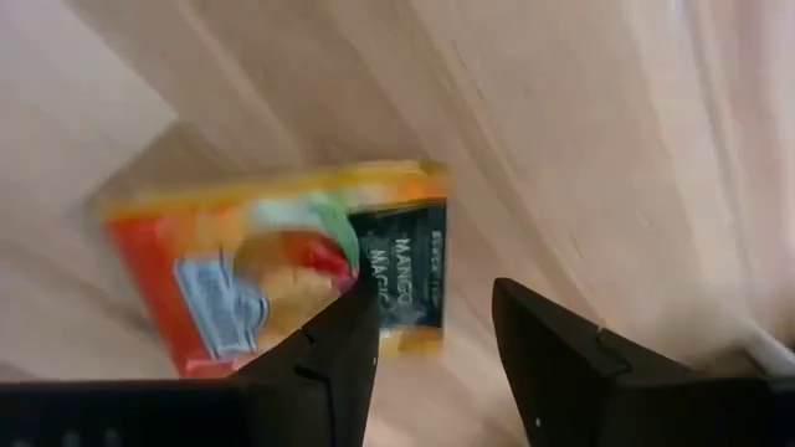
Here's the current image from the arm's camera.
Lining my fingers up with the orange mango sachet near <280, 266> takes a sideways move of 4 centimeters to the left.
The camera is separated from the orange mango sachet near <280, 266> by 10 centimeters.
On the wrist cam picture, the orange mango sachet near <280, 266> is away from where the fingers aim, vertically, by 1 centimeter up.
